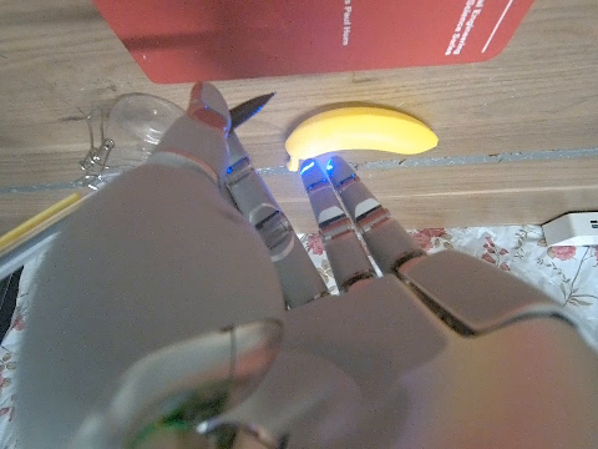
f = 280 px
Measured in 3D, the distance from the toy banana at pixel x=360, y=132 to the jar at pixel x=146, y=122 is 0.21 m.
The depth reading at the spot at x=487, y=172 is 0.38 m.
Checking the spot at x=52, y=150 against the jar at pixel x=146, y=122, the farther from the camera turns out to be the spot at x=52, y=150.
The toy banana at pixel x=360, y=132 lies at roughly 0.26 m from the camera.
